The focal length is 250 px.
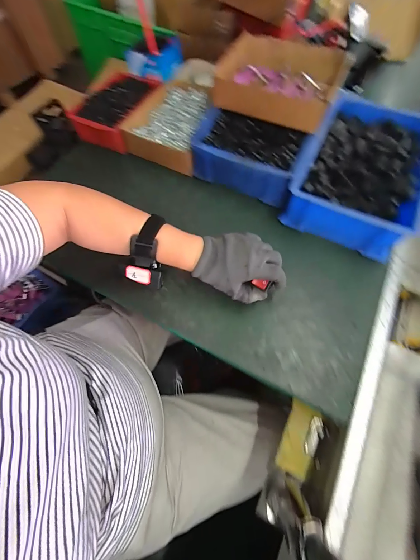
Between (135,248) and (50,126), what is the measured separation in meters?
0.713

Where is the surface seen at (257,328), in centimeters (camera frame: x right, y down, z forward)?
(7.3, 7.4, 37.6)

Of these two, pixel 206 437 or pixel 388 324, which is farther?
pixel 206 437

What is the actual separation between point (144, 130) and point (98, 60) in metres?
1.291

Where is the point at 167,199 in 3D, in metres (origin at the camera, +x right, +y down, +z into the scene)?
(-0.087, -0.166, 0.509)

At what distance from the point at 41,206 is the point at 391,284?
0.528 m

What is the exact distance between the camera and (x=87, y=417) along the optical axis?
30.4cm

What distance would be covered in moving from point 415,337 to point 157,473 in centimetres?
49.8

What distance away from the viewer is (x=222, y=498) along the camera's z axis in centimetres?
43.5

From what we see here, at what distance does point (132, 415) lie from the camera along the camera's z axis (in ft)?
1.182

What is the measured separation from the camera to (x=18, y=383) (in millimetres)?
207

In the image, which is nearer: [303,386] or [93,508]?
[93,508]

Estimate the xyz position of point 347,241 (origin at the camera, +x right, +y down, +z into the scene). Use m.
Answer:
(0.239, -0.067, 0.429)

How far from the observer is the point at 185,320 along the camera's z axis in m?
0.388

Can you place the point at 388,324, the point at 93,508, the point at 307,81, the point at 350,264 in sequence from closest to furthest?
the point at 93,508 → the point at 388,324 → the point at 350,264 → the point at 307,81

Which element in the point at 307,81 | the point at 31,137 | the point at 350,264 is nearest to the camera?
the point at 350,264

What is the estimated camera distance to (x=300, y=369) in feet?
1.168

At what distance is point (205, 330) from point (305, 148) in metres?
0.366

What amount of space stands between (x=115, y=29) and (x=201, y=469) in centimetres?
125.8

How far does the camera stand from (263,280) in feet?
1.165

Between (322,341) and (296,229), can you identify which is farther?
(296,229)

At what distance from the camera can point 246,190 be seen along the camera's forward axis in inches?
19.12

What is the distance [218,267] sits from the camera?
334mm
